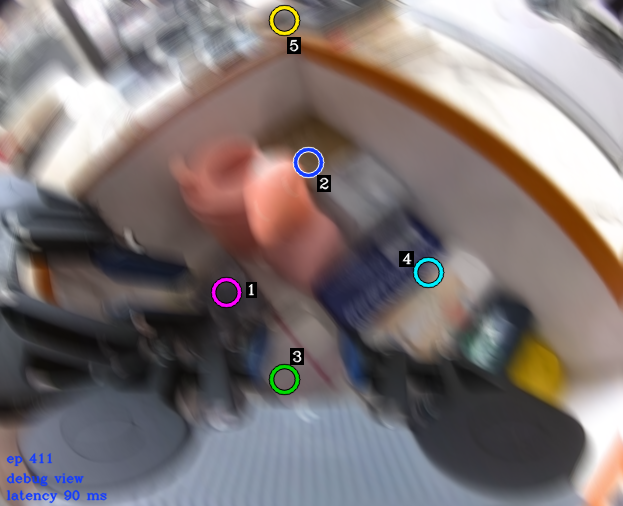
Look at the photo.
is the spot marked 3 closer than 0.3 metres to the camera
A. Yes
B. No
A

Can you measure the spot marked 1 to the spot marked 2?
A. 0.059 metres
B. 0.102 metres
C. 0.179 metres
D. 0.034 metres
B

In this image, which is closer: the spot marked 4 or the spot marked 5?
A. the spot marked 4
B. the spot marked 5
A

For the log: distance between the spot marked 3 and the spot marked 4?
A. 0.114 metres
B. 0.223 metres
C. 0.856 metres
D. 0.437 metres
A

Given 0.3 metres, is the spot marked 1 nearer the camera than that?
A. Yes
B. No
A

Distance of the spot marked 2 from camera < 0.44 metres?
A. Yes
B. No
A

